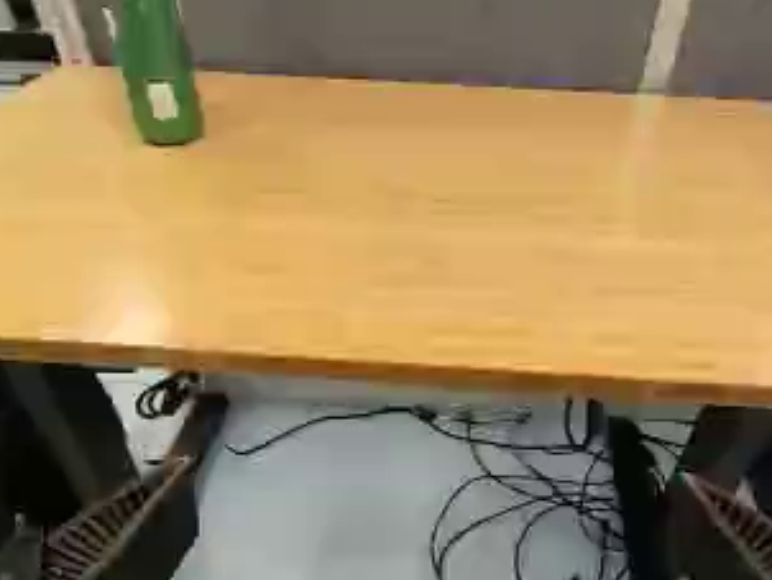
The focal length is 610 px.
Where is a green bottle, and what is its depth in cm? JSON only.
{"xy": [152, 49], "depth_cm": 63.2}
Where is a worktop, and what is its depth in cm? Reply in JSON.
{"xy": [435, 233], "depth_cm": 57.8}
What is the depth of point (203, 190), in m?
0.628
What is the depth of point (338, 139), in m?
0.731
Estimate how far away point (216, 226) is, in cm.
57.5
